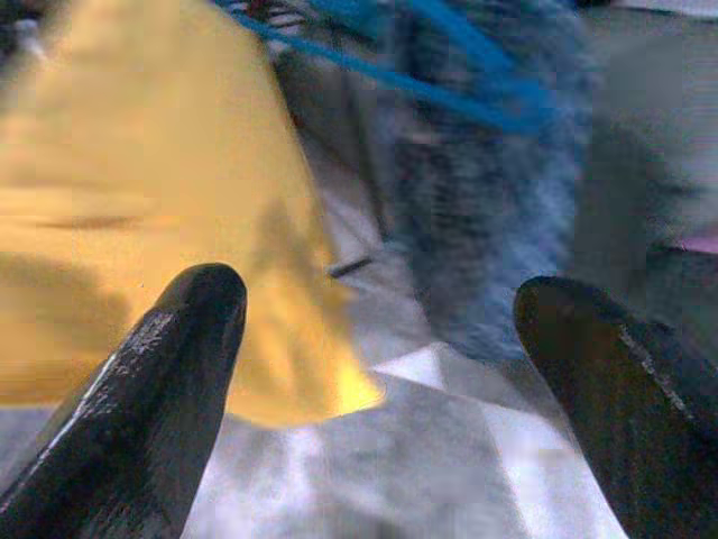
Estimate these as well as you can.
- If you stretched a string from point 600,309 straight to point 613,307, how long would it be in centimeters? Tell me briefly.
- 0.2 cm
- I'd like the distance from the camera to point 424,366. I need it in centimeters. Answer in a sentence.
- It's 93.6 cm away.
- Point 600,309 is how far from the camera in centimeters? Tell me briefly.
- Roughly 7.8 cm.
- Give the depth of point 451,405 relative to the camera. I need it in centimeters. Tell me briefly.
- Somewhere near 87.6 cm.
